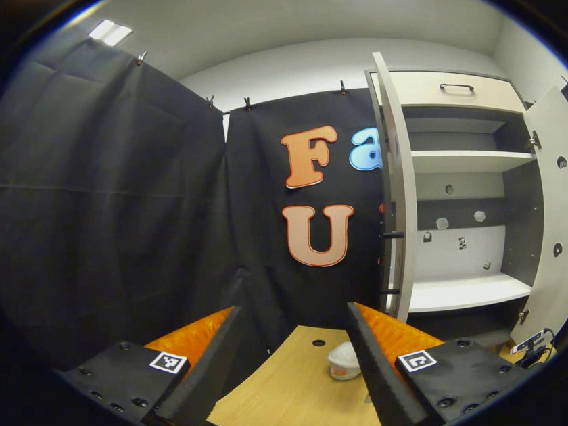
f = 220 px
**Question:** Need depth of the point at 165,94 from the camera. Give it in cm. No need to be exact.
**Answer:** The depth of the point at 165,94 is 70 cm.

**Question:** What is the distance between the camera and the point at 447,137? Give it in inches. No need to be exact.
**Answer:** The point at 447,137 is at a depth of 21 in.

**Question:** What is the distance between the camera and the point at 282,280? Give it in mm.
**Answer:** Seen from the camera, the point at 282,280 lies at a depth of 1080 mm.

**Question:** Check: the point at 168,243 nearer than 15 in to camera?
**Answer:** nope

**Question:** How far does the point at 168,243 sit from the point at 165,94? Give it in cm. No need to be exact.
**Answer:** The point at 165,94 and the point at 168,243 sit about 71 cm from each other.

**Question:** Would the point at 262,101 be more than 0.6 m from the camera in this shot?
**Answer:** yep

